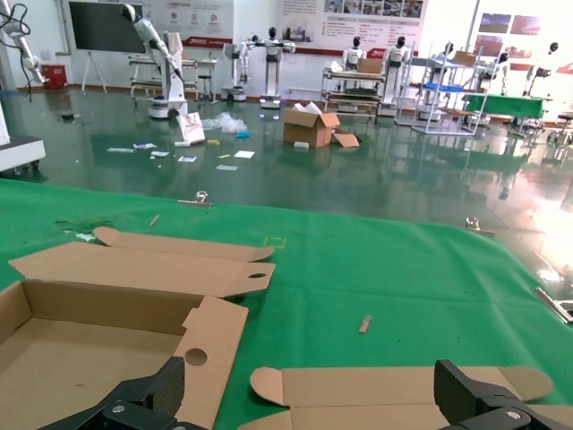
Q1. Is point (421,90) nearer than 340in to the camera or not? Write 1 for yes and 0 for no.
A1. 1

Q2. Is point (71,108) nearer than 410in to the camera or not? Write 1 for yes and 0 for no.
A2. 1

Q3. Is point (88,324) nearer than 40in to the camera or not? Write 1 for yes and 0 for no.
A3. 1

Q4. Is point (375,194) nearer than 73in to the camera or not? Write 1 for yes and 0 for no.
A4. 0

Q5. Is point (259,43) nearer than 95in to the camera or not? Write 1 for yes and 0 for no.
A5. 0

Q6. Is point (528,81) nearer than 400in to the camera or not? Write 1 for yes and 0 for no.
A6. 1

